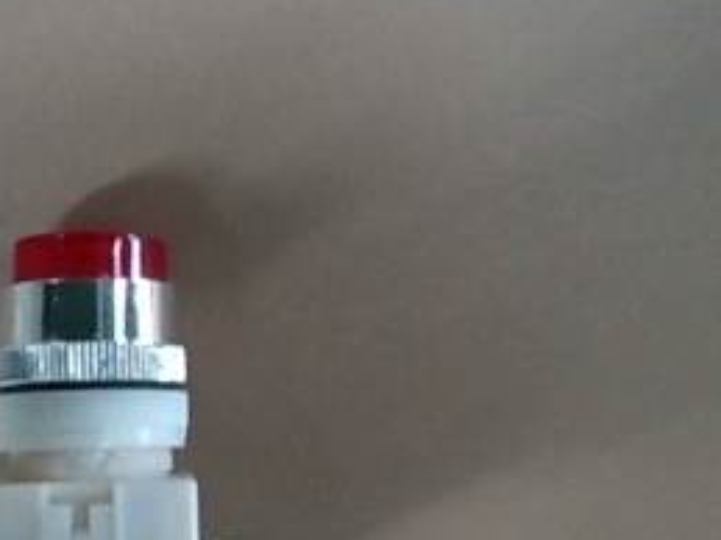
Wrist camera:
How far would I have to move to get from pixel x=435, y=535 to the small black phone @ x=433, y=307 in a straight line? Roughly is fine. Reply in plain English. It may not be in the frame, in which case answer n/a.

n/a

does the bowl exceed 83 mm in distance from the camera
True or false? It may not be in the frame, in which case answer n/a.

n/a

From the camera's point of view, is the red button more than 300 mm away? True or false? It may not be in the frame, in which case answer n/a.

False.

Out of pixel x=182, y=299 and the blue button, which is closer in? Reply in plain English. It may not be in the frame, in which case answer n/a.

n/a

